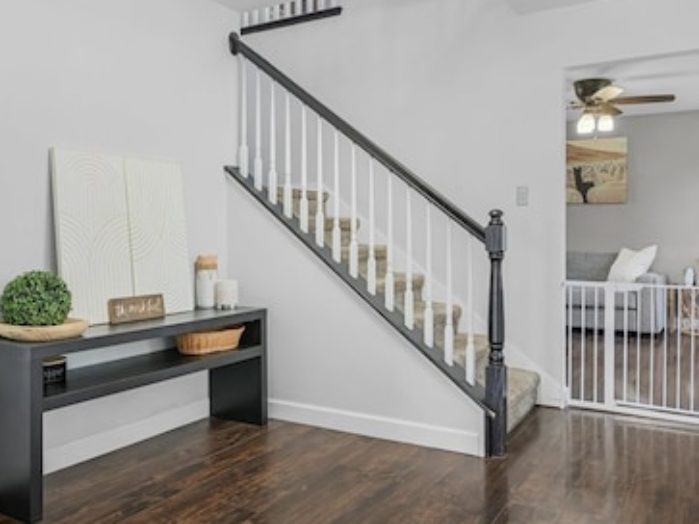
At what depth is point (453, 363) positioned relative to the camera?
3586 mm

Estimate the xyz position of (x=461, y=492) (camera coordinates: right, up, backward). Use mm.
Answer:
(498, -1030, -2897)

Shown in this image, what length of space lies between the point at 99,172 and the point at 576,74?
372 cm

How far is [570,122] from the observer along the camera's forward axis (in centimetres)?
808

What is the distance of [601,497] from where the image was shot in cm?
284

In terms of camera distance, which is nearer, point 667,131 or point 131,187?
point 131,187

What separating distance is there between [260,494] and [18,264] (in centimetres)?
155

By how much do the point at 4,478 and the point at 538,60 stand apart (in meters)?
3.88

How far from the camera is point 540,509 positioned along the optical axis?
8.88 feet

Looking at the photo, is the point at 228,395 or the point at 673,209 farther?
the point at 673,209

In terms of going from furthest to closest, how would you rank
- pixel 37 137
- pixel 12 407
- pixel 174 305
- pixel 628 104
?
pixel 628 104
pixel 174 305
pixel 37 137
pixel 12 407

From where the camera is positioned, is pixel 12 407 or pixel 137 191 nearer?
pixel 12 407

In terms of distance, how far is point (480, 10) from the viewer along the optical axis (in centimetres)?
454

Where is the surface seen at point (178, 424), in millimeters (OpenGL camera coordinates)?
(-1031, -979, -3880)

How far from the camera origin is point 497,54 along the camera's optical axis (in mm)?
4496

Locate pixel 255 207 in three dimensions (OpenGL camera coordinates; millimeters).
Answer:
(-612, 353, -4215)

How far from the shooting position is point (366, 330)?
377cm

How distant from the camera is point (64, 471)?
3.18m

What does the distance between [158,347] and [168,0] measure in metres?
2.06

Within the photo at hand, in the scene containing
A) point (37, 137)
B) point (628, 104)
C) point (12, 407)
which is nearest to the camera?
point (12, 407)

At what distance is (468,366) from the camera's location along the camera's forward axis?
346cm

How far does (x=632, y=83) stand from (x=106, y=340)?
5675 mm

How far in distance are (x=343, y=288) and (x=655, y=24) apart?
2500 mm
